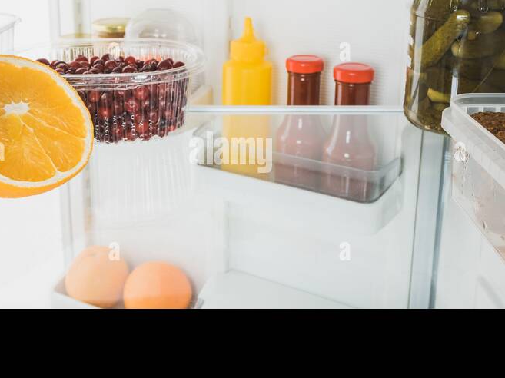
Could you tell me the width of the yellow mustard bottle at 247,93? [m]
0.051
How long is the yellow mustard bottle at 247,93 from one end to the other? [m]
0.176
